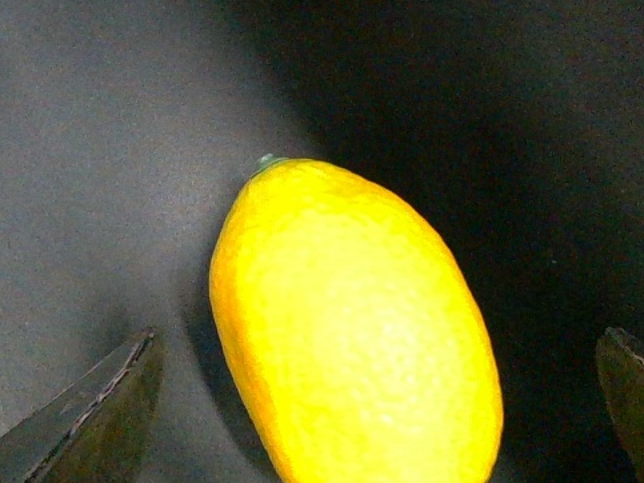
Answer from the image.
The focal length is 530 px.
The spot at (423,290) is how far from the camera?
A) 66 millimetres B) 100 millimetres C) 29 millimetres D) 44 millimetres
B

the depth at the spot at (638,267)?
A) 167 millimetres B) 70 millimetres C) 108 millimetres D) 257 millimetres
A

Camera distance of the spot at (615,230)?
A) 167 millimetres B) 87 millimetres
A

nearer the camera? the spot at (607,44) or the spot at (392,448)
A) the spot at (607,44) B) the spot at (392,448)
B

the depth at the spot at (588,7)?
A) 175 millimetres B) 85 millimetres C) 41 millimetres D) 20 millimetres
A

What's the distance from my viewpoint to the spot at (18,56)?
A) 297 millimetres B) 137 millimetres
B

